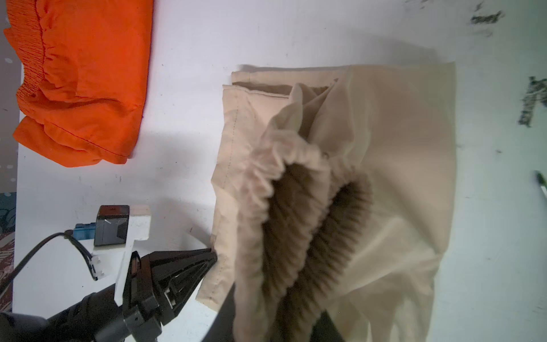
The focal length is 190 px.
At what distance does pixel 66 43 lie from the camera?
0.325 meters

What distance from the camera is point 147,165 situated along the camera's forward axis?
31.8 centimetres

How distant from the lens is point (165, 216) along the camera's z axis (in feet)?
1.019

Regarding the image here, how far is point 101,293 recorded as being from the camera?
0.215m

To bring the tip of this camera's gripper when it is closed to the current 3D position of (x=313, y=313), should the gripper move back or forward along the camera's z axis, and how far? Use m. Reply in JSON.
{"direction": "back", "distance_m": 0.034}

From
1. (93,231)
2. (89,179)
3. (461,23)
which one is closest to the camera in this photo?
(93,231)

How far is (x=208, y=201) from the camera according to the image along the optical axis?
0.290 meters

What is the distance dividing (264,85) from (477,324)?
35.8cm

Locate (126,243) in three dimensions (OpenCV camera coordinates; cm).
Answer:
(-14.8, 7.1, 19.3)

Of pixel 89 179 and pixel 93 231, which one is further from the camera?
pixel 89 179

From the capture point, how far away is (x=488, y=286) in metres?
0.205

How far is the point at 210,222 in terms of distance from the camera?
28.9cm

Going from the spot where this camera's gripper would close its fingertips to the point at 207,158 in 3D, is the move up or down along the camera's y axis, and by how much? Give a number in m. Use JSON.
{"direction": "up", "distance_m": 0.064}

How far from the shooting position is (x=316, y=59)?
24.6 cm

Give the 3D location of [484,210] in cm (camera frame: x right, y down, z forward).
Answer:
(22.6, 4.2, 20.5)

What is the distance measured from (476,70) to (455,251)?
18.5cm

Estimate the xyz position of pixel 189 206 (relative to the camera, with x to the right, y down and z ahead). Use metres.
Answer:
(-0.130, 0.056, 0.299)

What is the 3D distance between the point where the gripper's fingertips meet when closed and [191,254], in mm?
204

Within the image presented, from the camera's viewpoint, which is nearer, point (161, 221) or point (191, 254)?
point (191, 254)

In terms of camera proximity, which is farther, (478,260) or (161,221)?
(161,221)

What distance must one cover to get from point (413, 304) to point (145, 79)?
46.5 centimetres

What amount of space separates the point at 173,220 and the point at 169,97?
18.3cm

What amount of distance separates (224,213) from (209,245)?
62 mm

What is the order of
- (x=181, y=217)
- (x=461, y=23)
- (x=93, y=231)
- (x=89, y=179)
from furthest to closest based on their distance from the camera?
(x=89, y=179) → (x=181, y=217) → (x=461, y=23) → (x=93, y=231)

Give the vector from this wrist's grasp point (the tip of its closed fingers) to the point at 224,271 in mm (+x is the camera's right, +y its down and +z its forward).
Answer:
(-67, 88, 179)

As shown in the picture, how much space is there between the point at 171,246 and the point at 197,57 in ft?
0.916

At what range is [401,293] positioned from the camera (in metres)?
0.215
